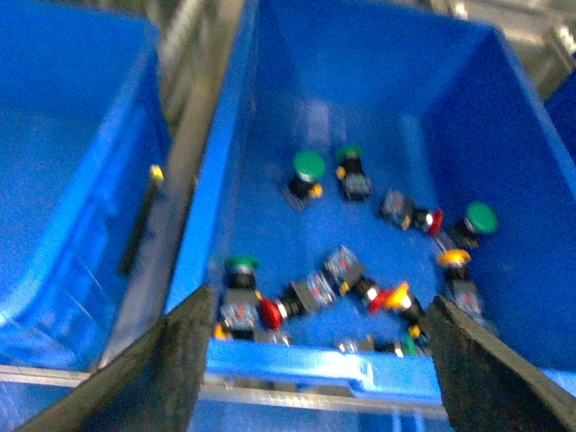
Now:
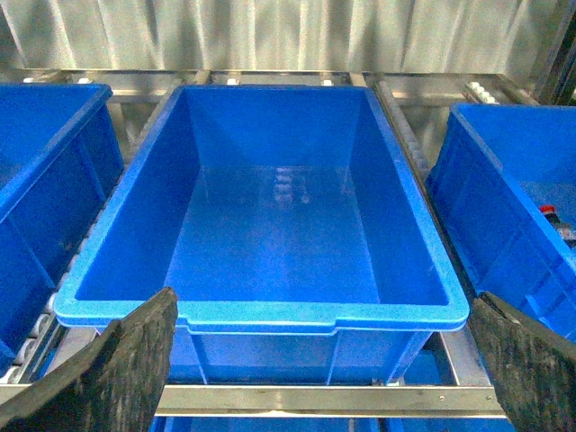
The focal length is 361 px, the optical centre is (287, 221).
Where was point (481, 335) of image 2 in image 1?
on the gripper
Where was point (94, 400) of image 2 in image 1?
on the gripper
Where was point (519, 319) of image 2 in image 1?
on the gripper
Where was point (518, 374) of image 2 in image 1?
on the gripper
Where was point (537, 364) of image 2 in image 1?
on the gripper
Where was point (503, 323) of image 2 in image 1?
on the gripper
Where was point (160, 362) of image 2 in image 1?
on the gripper
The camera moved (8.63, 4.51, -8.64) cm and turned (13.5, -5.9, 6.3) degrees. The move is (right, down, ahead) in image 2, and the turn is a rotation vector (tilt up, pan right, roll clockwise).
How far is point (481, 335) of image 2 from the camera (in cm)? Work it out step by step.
Match in image 1: it moves with the camera, so can't triangulate
Depth by eye ≈ 9.8 cm
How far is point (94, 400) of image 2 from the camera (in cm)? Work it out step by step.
Match in image 1: it moves with the camera, so can't triangulate
Depth by eye ≈ 6.9 cm
